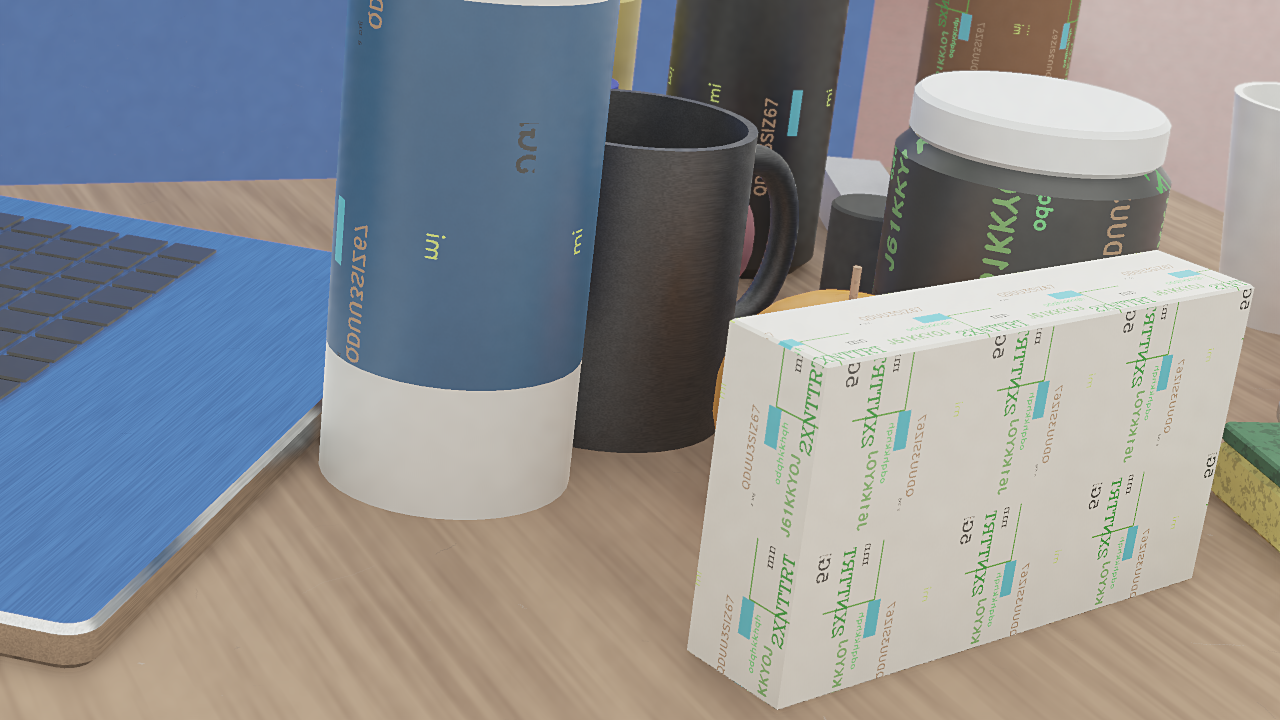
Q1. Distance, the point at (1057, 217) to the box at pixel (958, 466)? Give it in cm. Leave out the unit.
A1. 13.5

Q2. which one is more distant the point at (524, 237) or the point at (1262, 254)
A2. point at (1262, 254)

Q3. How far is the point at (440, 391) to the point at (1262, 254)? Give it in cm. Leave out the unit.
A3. 40.7

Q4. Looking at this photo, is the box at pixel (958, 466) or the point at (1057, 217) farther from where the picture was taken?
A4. point at (1057, 217)

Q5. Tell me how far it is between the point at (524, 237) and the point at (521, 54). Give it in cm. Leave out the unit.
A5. 5.2

